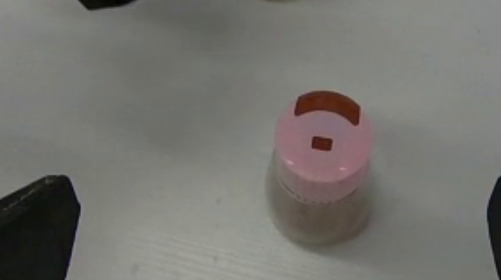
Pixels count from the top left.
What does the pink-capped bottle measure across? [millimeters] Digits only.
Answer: 48
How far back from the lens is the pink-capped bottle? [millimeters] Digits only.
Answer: 324
